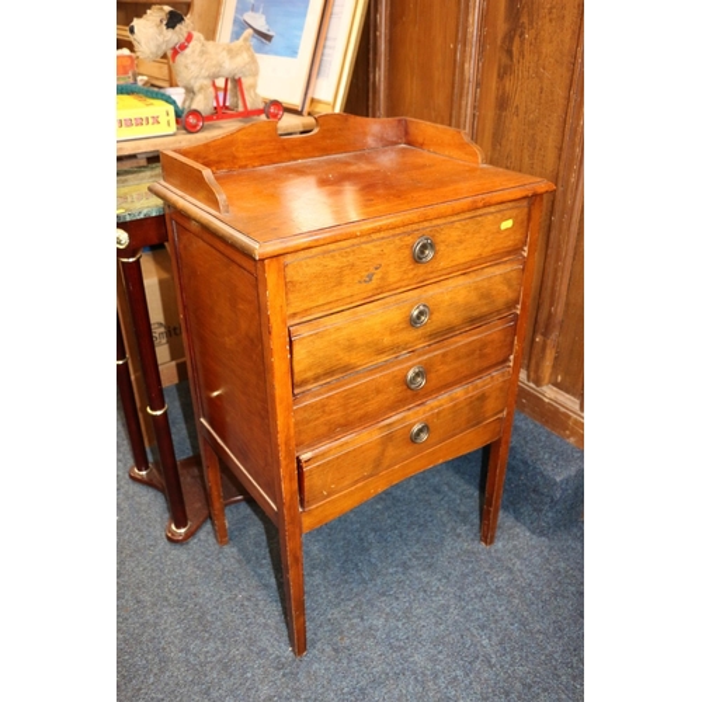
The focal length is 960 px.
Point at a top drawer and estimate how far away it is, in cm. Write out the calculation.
Position in the image: (400, 260)
Edges: (285, 291), (527, 223)
Apparent size = √((527 − 285)² + (291 − 223)²) = 251 px
Physical size ≈ 40.1 cm
Depth = focal length × physical size ÷ apparent size = 960 × 40.1 ÷ 251 = 153.4 cm
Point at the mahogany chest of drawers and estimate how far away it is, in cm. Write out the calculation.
Position in the image: (346, 312)
Edges: (299, 653), (371, 122)
Apparent size = √((371 − 299)² + (653 − 122)²) = 536 px
Physical size ≈ 90.4 cm
Depth = focal length × physical size ÷ apparent size = 960 × 90.4 ÷ 536 = 161.9 cm
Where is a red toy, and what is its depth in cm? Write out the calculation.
Position in the image: (226, 111)
Edges: (179, 120), (281, 103)
Apparent size = √((281 − 179)² + (120 − 103)²) = 103 px
Physical size ≈ 21.4 cm
Depth = focal length × physical size ÷ apparent size = 960 × 21.4 ÷ 103 = 199.5 cm
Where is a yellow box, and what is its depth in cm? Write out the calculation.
Position in the image: (143, 117)
Edges: (117, 115), (174, 120)
Apparent size = √((174 − 117)² + (120 − 115)²) = 57 px
Physical size ≈ 11.5 cm
Depth = focal length × physical size ÷ apparent size = 960 × 11.5 ÷ 57 = 193.7 cm
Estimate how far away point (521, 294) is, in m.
1.737
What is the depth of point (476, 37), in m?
1.925
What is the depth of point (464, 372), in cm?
173.2
